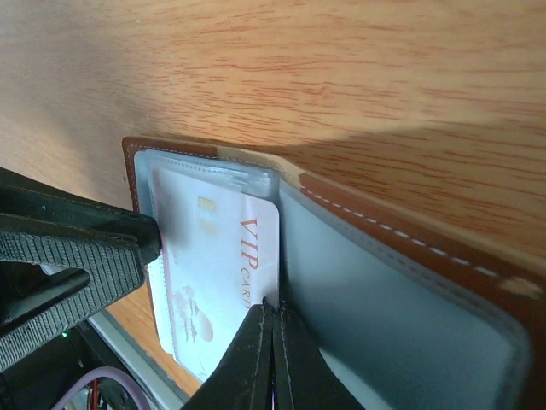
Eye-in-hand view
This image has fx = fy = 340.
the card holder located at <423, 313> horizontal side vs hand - right
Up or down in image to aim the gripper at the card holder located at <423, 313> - up
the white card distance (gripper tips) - 3 cm
